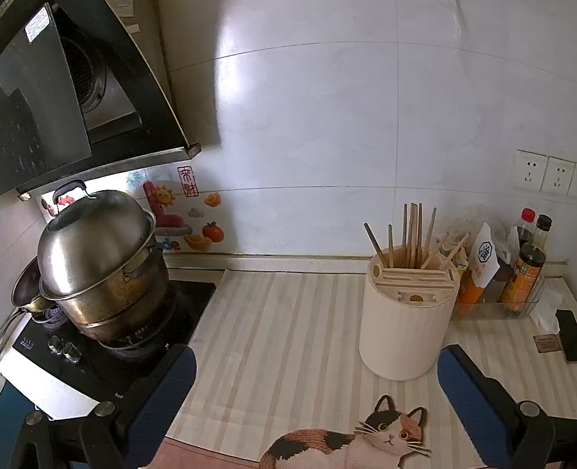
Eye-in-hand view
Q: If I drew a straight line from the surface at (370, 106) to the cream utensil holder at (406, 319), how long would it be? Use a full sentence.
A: Taking depth into account, the surface at (370, 106) and the cream utensil holder at (406, 319) are 37.2 centimetres apart.
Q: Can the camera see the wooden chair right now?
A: no
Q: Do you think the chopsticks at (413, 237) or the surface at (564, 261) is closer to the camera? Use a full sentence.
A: Of the chopsticks at (413, 237) and the surface at (564, 261), the lower depth value goes to the chopsticks at (413, 237).
